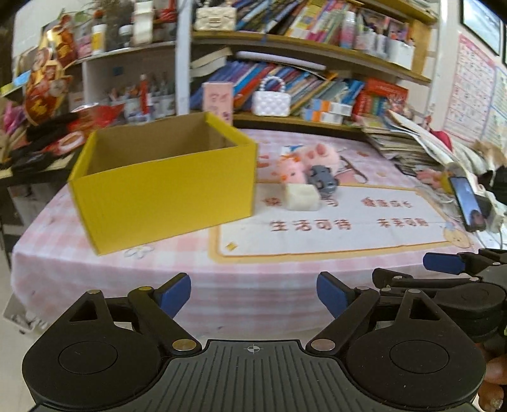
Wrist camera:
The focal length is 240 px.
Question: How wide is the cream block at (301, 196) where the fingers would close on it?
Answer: 6.1 centimeters.

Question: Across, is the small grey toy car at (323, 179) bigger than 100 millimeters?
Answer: Nope.

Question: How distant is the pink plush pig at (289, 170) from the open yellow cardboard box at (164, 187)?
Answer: 23.1 centimeters.

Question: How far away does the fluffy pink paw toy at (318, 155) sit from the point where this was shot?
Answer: 45.1 centimeters.

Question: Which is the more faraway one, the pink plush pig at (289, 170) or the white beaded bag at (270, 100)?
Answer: The white beaded bag.

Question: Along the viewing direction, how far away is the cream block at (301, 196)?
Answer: 37.8 centimeters.

